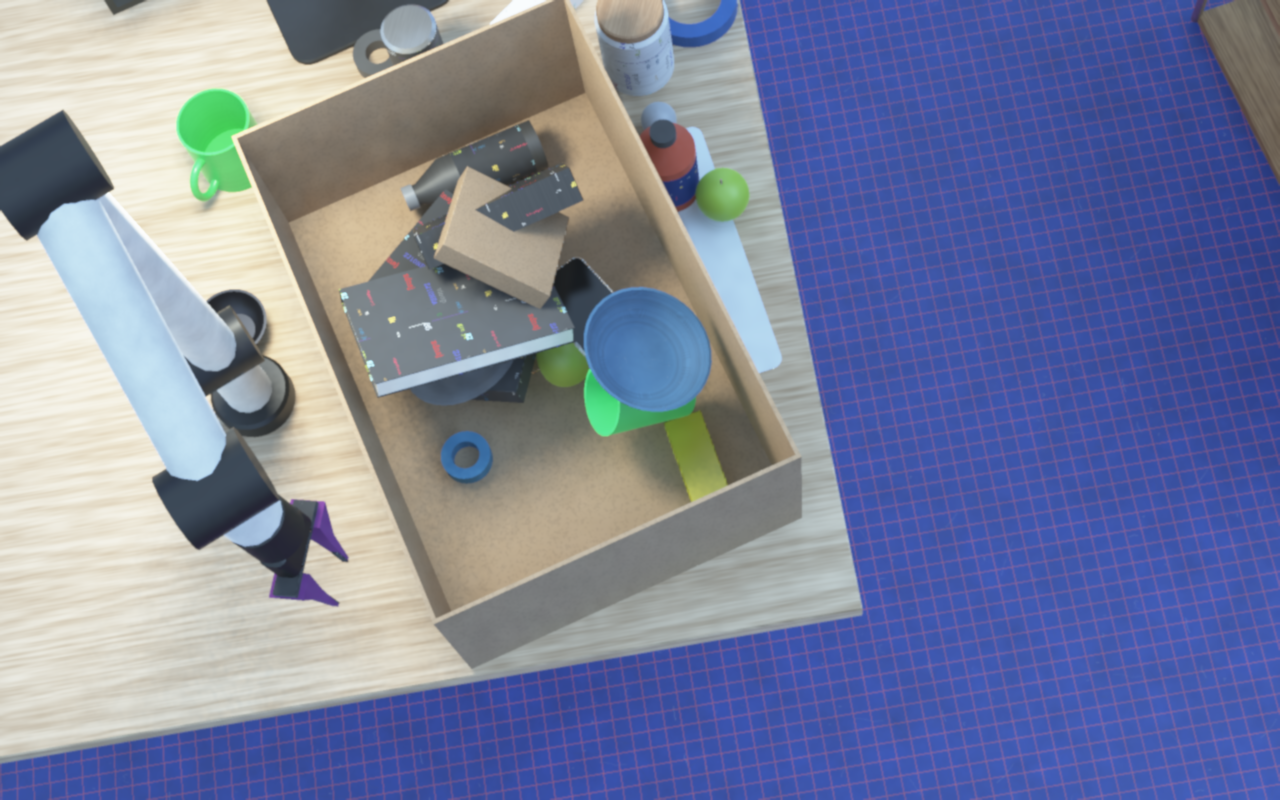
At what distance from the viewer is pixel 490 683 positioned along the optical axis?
285.7 centimetres

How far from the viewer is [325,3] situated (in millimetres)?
2317

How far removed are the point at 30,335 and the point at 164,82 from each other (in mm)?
361

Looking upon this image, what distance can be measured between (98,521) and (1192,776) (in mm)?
1608

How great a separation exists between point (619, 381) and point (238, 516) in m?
0.58

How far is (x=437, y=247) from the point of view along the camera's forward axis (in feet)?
6.52

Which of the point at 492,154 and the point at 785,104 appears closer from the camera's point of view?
the point at 492,154

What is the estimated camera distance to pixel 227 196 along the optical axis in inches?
88.50

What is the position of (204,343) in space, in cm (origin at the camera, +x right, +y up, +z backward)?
(-44.0, 5.7, -187.1)

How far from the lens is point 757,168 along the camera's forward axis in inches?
86.61

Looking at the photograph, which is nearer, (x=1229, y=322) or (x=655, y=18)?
(x=655, y=18)

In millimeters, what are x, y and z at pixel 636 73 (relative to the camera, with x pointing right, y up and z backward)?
(-4, 386, -2189)

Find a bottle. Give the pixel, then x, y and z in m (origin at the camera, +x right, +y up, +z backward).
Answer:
[673,160], at (0.038, 0.270, -2.089)

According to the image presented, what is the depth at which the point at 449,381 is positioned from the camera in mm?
2083

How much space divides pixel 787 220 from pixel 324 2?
39.94 inches

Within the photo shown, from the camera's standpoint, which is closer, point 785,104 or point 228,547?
point 228,547

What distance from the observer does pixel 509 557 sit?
2061 mm

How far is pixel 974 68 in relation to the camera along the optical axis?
10.317 ft

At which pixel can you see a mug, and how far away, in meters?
[213,134], 2.265 meters
